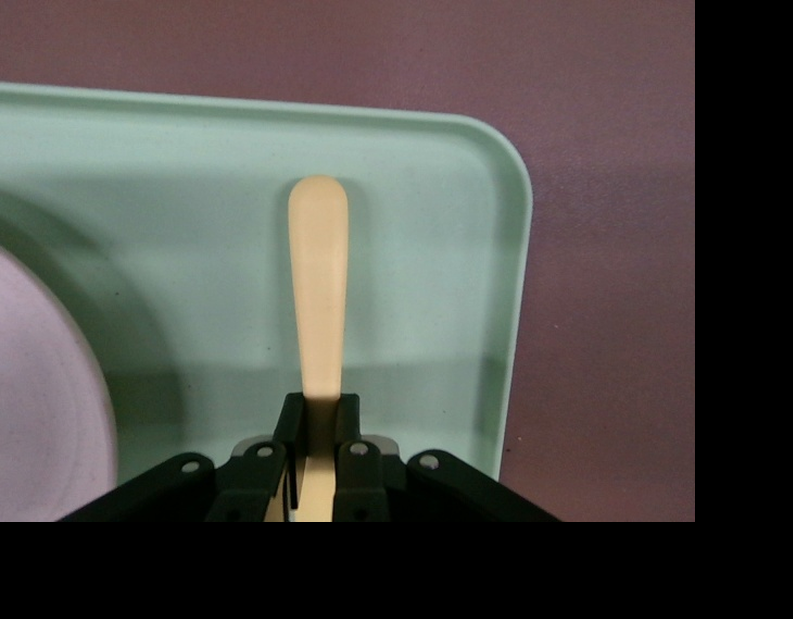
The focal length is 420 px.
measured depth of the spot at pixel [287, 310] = 7 inches
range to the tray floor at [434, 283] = 7 inches
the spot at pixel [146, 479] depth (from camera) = 4 inches
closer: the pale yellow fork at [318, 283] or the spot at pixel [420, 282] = The pale yellow fork at [318, 283]
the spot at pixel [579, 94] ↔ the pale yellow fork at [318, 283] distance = 5 inches
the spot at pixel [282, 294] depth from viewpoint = 7 inches
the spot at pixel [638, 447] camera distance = 8 inches
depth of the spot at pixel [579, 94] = 7 inches
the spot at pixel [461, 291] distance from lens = 7 inches
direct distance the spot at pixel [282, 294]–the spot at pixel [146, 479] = 3 inches
